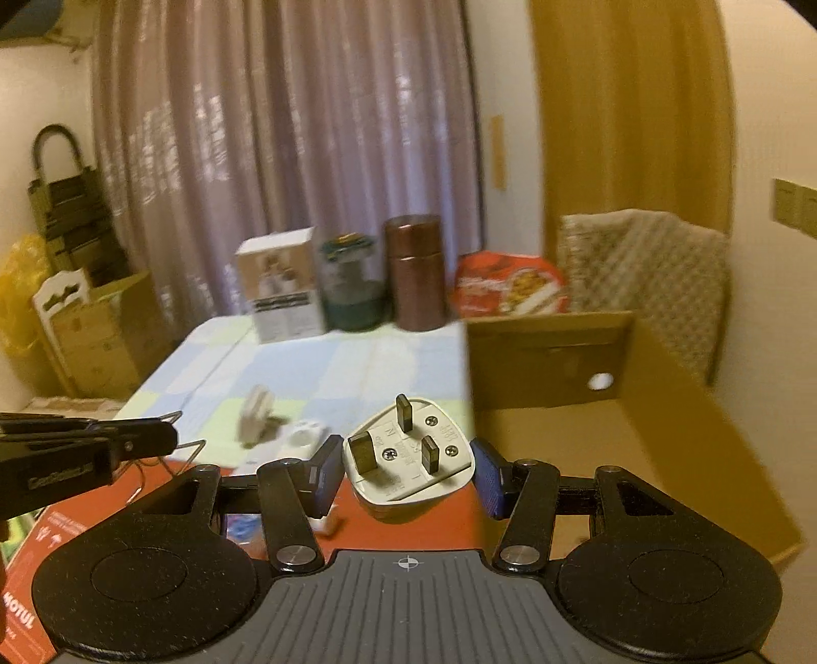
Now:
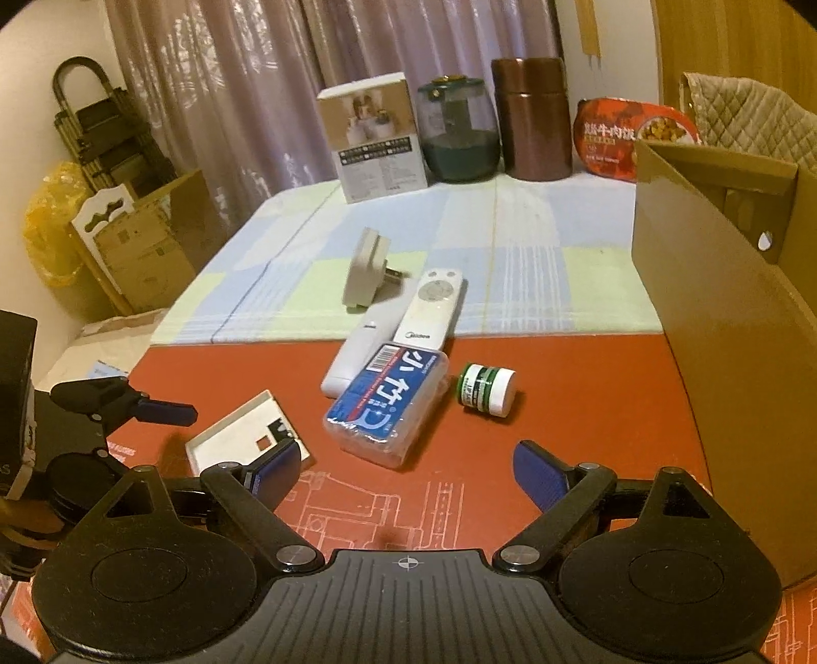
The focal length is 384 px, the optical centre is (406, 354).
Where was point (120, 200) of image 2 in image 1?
[77, 285]
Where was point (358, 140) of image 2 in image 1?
[267, 292]
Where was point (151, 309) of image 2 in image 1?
[96, 397]
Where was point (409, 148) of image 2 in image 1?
[308, 302]
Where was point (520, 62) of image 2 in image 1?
[406, 228]
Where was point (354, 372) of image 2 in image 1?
hidden
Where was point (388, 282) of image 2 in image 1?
[269, 427]
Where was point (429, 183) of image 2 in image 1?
[326, 330]
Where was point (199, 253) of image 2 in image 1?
[141, 354]
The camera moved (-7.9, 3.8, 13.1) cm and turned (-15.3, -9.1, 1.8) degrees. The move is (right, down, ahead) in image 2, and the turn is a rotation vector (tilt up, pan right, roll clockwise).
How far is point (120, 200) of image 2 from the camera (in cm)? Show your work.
Match in image 1: (77, 285)
Lens distortion: too large to triangulate
Depth by eye: about 112.7 cm
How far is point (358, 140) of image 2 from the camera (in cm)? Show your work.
Match in image 1: (267, 292)
Lens distortion: too large to triangulate
Depth by eye: about 50.0 cm
